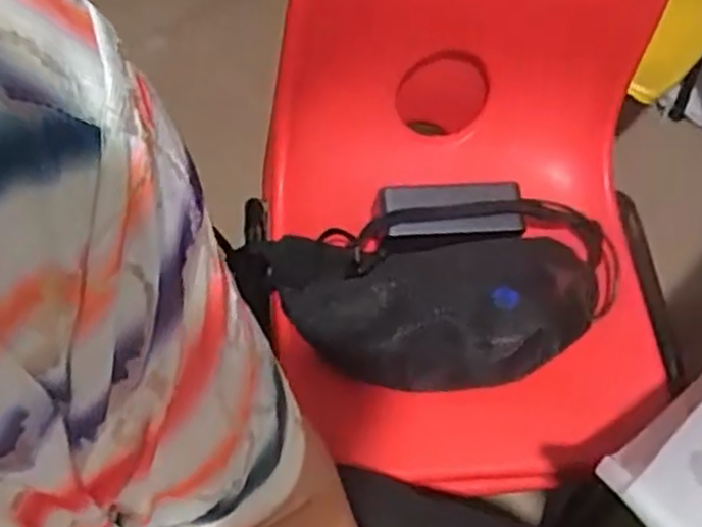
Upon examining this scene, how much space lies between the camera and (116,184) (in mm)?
209

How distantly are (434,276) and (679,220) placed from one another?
0.895 metres

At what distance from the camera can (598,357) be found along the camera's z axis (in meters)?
0.670

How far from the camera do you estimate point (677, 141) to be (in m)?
1.324

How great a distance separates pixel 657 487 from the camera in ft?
1.464

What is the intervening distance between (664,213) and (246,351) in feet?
4.142

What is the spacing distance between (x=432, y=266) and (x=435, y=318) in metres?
0.052

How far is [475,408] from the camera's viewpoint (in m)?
0.652

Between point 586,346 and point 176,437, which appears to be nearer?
point 176,437

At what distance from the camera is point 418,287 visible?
0.665 metres

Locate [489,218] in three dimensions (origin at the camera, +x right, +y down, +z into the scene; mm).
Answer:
(120, -40, 691)

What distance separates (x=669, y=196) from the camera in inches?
54.74

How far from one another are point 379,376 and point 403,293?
0.237ft

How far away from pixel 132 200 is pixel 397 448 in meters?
0.465

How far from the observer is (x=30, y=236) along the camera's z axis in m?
0.190

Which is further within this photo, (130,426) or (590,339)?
(590,339)

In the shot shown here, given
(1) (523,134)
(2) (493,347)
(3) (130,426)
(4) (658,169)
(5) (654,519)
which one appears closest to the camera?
(3) (130,426)

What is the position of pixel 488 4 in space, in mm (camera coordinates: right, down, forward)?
(107, -202, 617)

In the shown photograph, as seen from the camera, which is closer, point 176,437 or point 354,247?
point 176,437

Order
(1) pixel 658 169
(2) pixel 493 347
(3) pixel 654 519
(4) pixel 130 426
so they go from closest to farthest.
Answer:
1. (4) pixel 130 426
2. (3) pixel 654 519
3. (2) pixel 493 347
4. (1) pixel 658 169

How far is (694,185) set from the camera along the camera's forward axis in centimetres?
136.5

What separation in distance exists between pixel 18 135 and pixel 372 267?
19.85 inches

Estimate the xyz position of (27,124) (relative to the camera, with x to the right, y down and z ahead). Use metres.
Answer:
(-0.077, -0.033, 0.183)
